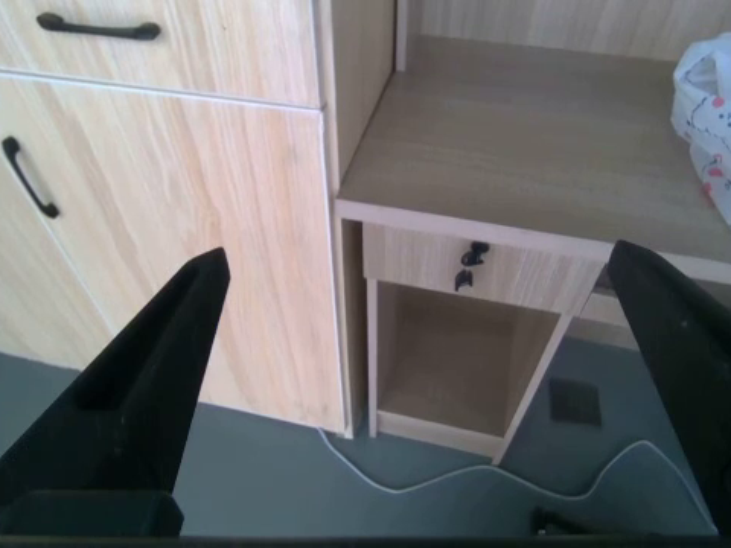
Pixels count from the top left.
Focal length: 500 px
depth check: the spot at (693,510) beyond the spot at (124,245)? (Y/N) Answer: Y
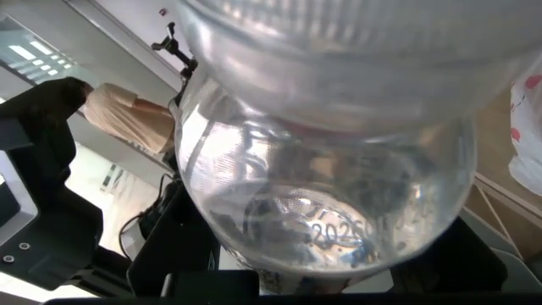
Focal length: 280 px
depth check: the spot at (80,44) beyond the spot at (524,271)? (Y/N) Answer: Y
